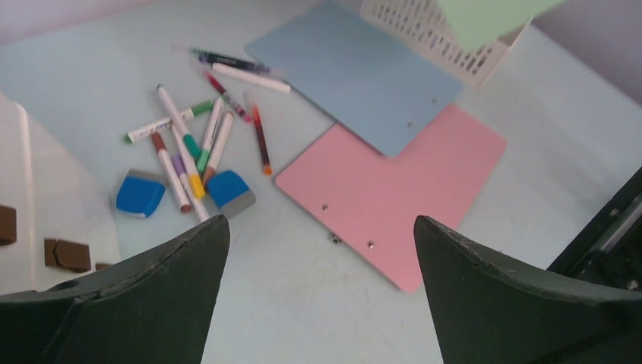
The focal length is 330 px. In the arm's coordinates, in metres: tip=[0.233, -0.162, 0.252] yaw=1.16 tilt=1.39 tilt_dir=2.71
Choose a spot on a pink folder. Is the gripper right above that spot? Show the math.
Pink folder: pixel (364, 191)
Going straight down, the gripper lands at: (294, 305)
Error right in the picture ≈ 0.087 m
Error up in the picture ≈ 0.144 m
Picture right, in the arm's axes = (cos(yaw), sin(yaw)) = (cos(1.16), sin(1.16)) = (0.399, 0.917)
Picture up, in the arm's axes = (-sin(yaw), cos(yaw)) = (-0.917, 0.399)
Move = error right * picture right + error up * picture up = 0.087 * (0.399, 0.917) + 0.144 * (-0.917, 0.399) = (-0.097, 0.137) m
Goal = tip + move = (0.233, -0.162) + (-0.097, 0.137) = (0.136, -0.025) m
Distance to move = sqrt((-0.097)^2 + 0.137^2) = 0.168 m
Lined up (within 0.02 m)? 0.168 >= 0.02, so no
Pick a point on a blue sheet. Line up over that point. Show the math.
Blue sheet: pixel (378, 86)
Going straight down, the gripper lands at: (294, 305)
Error right in the picture ≈ 0.120 m
Error up in the picture ≈ 0.330 m
Picture right, in the arm's axes = (cos(yaw), sin(yaw)) = (cos(1.16), sin(1.16)) = (0.399, 0.917)
Picture up, in the arm's axes = (-sin(yaw), cos(yaw)) = (-0.917, 0.399)
Move = error right * picture right + error up * picture up = 0.120 * (0.399, 0.917) + 0.330 * (-0.917, 0.399) = (-0.255, 0.242) m
Goal = tip + move = (0.233, -0.162) + (-0.255, 0.242) = (-0.022, 0.080) m
Distance to move = sqrt((-0.255)^2 + 0.242^2) = 0.352 m
Already lined up (within 0.02 m)? 0.352 >= 0.02, so no
